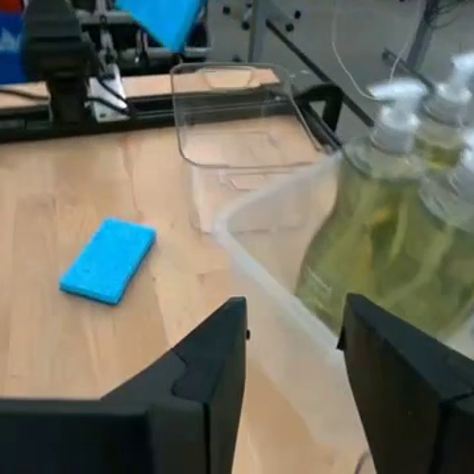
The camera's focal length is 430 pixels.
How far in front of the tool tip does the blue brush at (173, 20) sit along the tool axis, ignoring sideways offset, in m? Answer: Around 0.239 m forward.
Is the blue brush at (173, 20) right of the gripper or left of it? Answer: The answer is left.
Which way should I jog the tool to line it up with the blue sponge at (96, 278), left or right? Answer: I'd say left.
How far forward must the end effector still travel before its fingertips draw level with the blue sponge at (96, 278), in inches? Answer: The blue sponge at (96, 278): 11.6 in.
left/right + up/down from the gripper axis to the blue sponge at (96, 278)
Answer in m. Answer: You'd move 0.166 m left and 0.132 m down.
